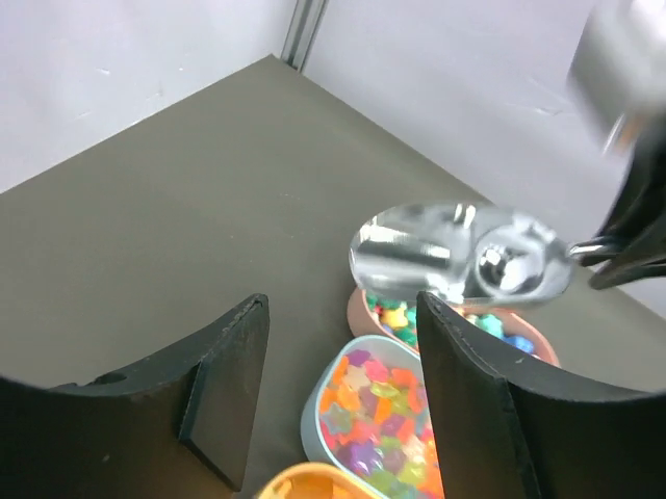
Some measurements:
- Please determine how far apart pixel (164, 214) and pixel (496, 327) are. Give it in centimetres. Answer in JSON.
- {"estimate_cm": 31.2}
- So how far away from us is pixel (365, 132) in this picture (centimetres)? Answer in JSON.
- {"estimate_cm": 53.1}
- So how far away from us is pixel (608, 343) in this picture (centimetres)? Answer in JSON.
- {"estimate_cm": 47.0}
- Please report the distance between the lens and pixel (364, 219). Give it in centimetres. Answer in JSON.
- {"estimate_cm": 43.3}
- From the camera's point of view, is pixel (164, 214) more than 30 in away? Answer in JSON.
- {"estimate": false}
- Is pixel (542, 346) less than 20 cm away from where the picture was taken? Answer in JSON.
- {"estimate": false}
